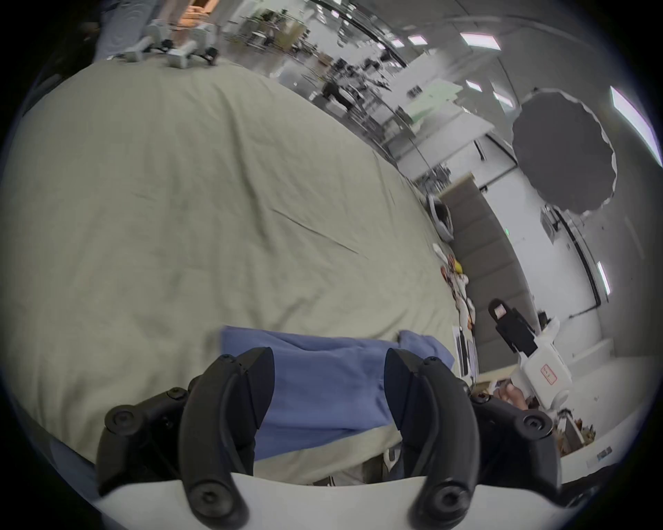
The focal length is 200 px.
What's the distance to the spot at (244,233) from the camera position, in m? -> About 0.232 meters.
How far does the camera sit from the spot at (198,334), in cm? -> About 15.2 centimeters.
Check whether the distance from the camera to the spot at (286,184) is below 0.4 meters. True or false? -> True.
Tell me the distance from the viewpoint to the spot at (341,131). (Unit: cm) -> About 71.1 centimeters.
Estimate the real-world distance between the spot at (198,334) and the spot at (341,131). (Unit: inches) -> About 34.2 inches.
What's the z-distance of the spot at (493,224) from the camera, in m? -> About 0.825 meters.
